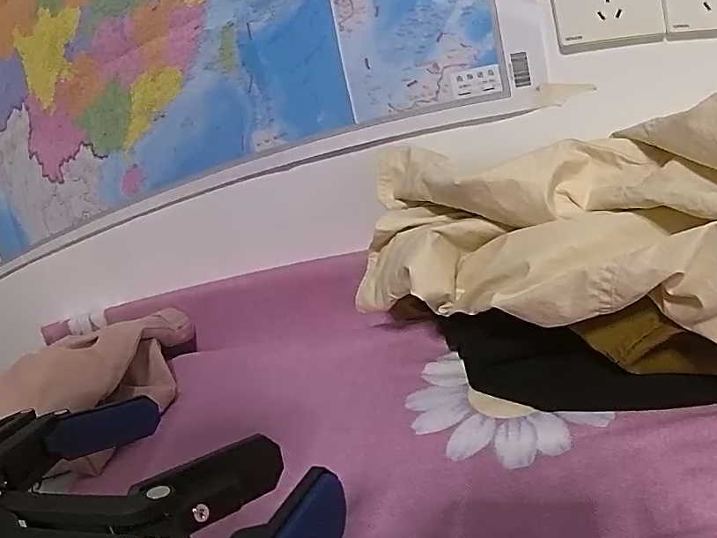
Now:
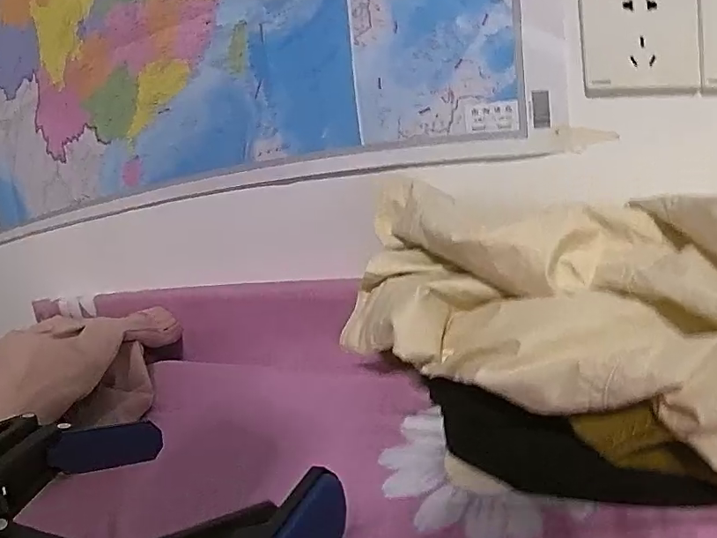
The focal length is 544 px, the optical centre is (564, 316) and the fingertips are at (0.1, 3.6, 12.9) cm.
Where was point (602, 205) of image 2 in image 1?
[589, 139]
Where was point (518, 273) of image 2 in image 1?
[520, 205]
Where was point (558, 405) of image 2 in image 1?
[570, 315]
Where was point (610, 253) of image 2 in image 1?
[602, 178]
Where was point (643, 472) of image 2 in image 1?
[656, 375]
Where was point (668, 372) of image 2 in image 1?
[667, 264]
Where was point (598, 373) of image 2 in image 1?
[604, 276]
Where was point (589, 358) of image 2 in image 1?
[594, 265]
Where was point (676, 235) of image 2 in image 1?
[658, 153]
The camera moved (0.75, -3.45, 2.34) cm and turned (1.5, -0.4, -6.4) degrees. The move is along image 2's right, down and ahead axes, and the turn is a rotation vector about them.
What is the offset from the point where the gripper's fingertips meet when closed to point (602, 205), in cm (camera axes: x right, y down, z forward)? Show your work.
In image 1: (589, 139)
Lens distortion: too large to triangulate
Depth ~ 28.8 cm
Right of the camera ~ 2.1 cm
Down from the camera ~ -6.0 cm
From the fingertips = (right, down, depth) - fingertips = (2.1, -6.0, 28.8) - (0.1, 3.6, 12.9) = (2.0, -9.6, 15.9) cm
Is that point where the fingertips would close? no
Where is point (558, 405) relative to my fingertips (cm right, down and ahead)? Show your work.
In image 1: (570, 315)
Lens distortion: small
Without the rotation = (570, 315) rotated by (-1.5, 0.4, 6.4) degrees = (573, 330)
Disparity in y = 330 - 405 = -75 px
Pixels from centre = 330 - 316 = 14 px
Depth = (focal length * move down - pixels from centre * move ahead) / disparity = (544 * (-3.45) - 14 * 2.34) / (-75) = (-1876.8 - 32.76) / (-75) = -1909.56 / (-75) = 25.5 cm
Right of the camera = (x - centre x) * depth / focal length = (558 - 564) * 25.5 / 544 = -0.3 cm
Down from the camera = (y - centre y) * depth / focal length = (405 - 316) * 25.5 / 544 = 4.2 cm
From the fingertips = (right, down, depth) - fingertips = (-0.3, 4.2, 25.5) - (0.1, 3.6, 12.9) = (-0.4, 0.6, 12.6) cm
Is that point where the fingertips would close? no
